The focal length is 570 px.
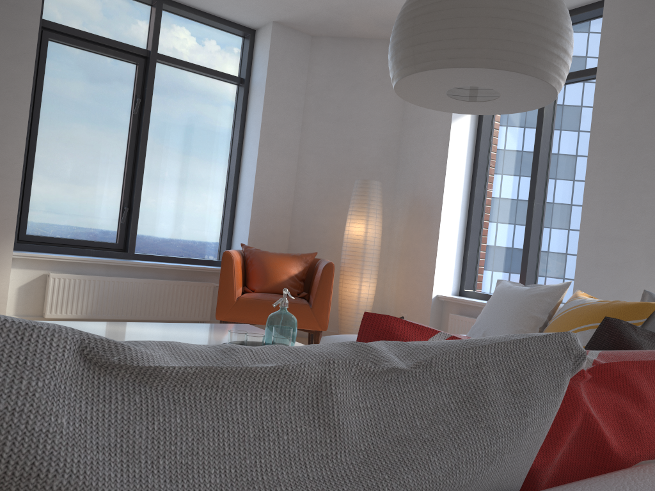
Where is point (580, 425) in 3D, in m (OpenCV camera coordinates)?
(0.26, 0.18, 0.58)

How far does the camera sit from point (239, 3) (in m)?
5.10

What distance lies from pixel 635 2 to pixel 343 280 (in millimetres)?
3006

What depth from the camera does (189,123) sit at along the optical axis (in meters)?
5.48

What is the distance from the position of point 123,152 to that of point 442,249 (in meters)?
3.00

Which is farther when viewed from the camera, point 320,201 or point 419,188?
point 320,201

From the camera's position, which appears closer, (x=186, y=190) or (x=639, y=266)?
(x=639, y=266)

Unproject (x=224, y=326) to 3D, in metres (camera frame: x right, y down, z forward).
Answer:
(-0.52, 0.41, 2.85)

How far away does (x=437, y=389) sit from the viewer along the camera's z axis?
0.41 meters

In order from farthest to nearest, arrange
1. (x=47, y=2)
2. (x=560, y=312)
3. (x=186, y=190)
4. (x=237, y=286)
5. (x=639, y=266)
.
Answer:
(x=186, y=190) > (x=47, y=2) > (x=237, y=286) > (x=639, y=266) > (x=560, y=312)

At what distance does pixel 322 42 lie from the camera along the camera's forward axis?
18.6 feet

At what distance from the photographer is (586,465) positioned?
584mm

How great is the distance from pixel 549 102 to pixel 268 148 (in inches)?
150

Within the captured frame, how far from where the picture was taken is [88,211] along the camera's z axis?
500 cm

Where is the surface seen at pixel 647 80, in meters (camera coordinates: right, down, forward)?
(2.05, -1.05, 3.63)

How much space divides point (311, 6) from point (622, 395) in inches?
195

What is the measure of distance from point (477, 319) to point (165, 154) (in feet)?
11.5

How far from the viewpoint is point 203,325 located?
2.80 meters

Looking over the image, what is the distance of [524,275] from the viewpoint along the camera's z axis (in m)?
4.62

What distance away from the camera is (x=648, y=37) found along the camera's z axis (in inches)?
144

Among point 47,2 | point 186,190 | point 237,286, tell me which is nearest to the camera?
point 237,286

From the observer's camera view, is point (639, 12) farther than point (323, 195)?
No

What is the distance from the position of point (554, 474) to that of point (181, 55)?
5.48 metres
